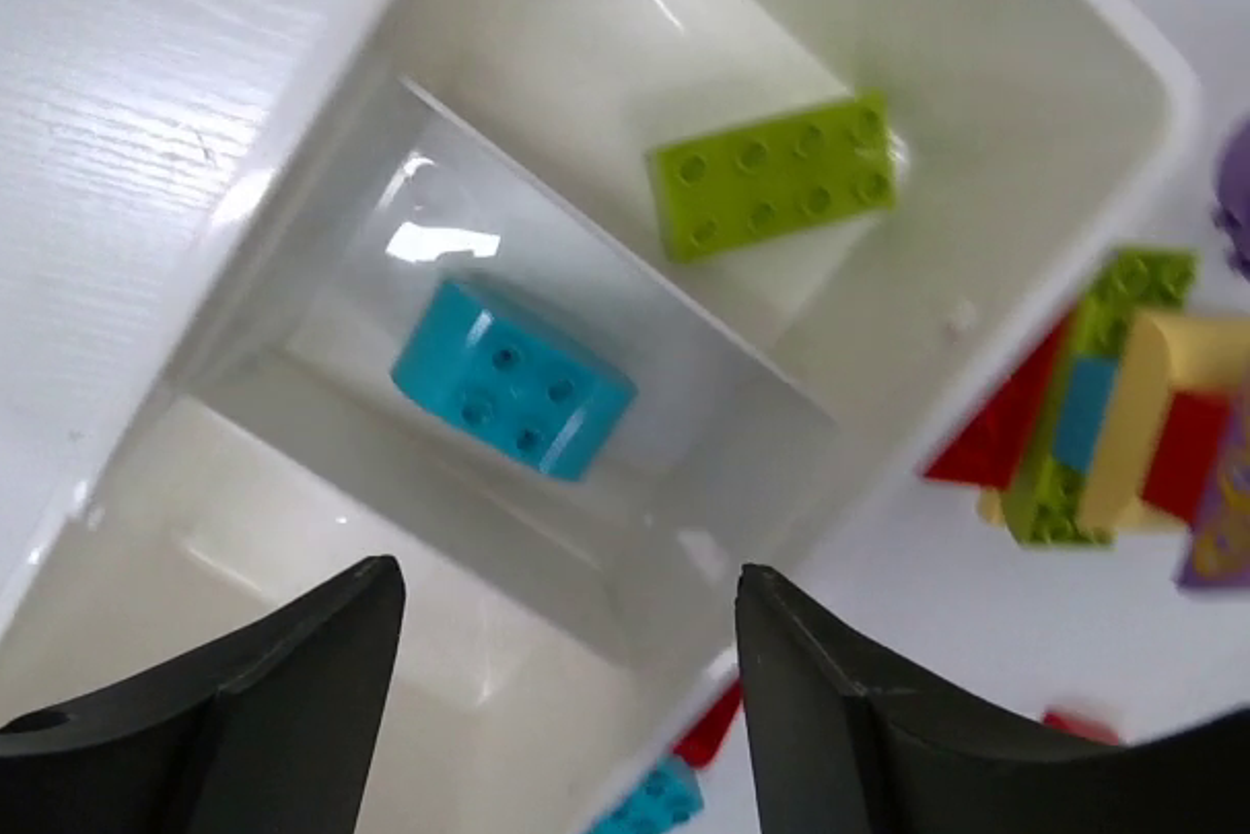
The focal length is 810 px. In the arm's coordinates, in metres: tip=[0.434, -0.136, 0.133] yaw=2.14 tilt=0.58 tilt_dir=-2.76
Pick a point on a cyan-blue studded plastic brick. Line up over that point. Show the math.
Cyan-blue studded plastic brick: pixel (513, 377)
Spot straight below the gripper: (537, 466)
Gap right in the picture ≈ -0.005 m
Gap up in the picture ≈ 0.025 m
Picture right, in the arm's axes = (cos(yaw), sin(yaw)) = (cos(2.14), sin(2.14)) = (-0.539, 0.842)
Picture up, in the arm's axes = (-sin(yaw), cos(yaw)) = (-0.842, -0.539)
Move = gap right * picture right + gap up * picture up = -0.005 * (-0.539, 0.842) + 0.025 * (-0.842, -0.539) = (-0.018, -0.018) m
Target = tip + move = (0.434, -0.136) + (-0.018, -0.018) = (0.416, -0.154) m
Length of the move = sqrt((-0.018)^2 + (-0.018)^2) = 0.025 m
Lined up already (within 0.02 m)? 0.025 >= 0.02, so no
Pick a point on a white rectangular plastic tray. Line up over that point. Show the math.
White rectangular plastic tray: pixel (491, 690)
Spot straight below the gripper: (537, 466)
Gap right in the picture ≈ -0.016 m
Gap up in the picture ≈ -0.098 m
Picture right, in the arm's axes = (cos(yaw), sin(yaw)) = (cos(2.14), sin(2.14)) = (-0.539, 0.842)
Picture up, in the arm's axes = (-sin(yaw), cos(yaw)) = (-0.842, -0.539)
Move = gap right * picture right + gap up * picture up = -0.016 * (-0.539, 0.842) + (-0.098) * (-0.842, -0.539) = (0.091, 0.039) m
Target = tip + move = (0.434, -0.136) + (0.091, 0.039) = (0.525, -0.097) m
Length of the move = sqrt(0.091^2 + 0.039^2) = 0.099 m
Lined up already (within 0.02 m)? 0.099 >= 0.02, so no
